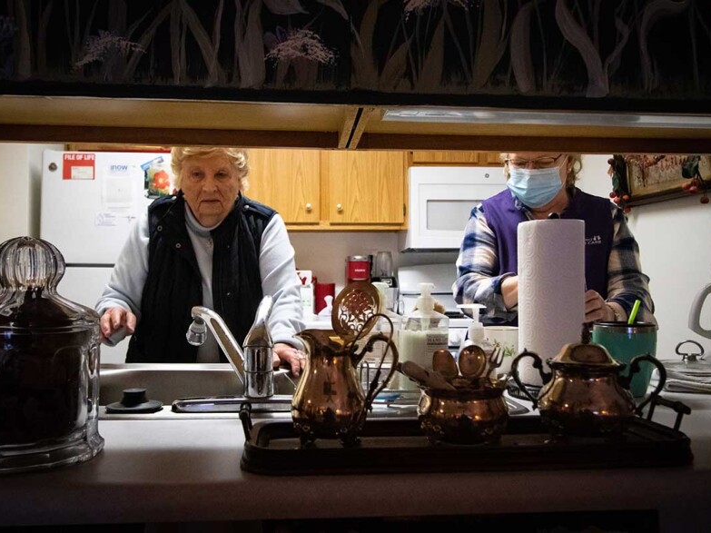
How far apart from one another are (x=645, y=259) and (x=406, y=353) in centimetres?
206

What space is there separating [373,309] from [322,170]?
2.48 metres

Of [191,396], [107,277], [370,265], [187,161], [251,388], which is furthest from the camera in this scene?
[370,265]

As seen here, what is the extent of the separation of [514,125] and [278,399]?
0.65 metres

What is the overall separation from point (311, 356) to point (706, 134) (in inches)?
36.8

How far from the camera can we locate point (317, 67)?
779 mm

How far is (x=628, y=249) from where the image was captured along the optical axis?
173 centimetres

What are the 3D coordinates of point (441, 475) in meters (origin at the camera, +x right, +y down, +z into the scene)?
(0.10, 0.24, 0.64)

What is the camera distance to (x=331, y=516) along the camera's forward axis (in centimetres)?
61

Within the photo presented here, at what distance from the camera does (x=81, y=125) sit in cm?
103

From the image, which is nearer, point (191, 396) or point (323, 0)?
point (323, 0)

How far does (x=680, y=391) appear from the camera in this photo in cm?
112

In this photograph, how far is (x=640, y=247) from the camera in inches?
105

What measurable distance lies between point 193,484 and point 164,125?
0.68 m

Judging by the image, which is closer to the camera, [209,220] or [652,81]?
[652,81]

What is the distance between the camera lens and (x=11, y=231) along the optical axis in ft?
9.03

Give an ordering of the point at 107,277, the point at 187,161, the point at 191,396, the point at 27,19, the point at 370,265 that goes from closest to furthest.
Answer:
1. the point at 27,19
2. the point at 191,396
3. the point at 187,161
4. the point at 107,277
5. the point at 370,265

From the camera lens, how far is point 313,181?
3.29m

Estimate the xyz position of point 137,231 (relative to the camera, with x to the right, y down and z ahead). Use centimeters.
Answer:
(-64, -10, 166)

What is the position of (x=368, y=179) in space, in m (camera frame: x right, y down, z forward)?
(0.07, -0.51, 3.32)

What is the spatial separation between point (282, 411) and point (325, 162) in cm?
248

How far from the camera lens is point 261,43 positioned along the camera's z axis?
2.53ft

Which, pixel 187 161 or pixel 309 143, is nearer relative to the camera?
pixel 309 143
